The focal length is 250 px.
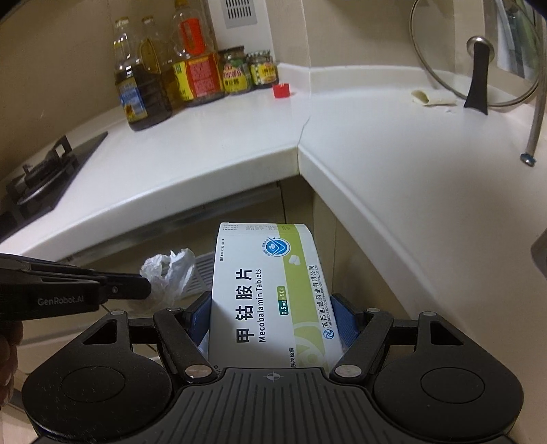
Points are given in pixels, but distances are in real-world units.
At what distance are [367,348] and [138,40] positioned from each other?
0.631m

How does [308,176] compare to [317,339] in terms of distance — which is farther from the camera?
[308,176]

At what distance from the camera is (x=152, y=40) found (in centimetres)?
39.9

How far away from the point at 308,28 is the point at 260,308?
0.487 meters

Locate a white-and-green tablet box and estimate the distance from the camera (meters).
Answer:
(269, 290), 0.134 meters

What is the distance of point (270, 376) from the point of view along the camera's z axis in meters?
0.056

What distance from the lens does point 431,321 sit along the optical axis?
2.96 inches

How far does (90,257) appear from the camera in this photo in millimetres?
306

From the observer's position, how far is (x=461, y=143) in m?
0.256

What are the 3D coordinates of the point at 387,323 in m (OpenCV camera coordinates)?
(0.042, 0.031, 0.081)

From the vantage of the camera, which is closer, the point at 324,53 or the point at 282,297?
the point at 282,297

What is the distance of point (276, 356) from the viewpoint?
107mm

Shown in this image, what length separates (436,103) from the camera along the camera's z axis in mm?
372

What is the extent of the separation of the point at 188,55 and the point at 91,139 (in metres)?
0.382

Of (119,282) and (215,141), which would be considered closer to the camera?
(119,282)

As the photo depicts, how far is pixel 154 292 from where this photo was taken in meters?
0.204

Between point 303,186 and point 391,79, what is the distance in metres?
0.372

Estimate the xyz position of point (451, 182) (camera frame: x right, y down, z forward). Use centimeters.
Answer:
(17.5, -5.2, 19.9)
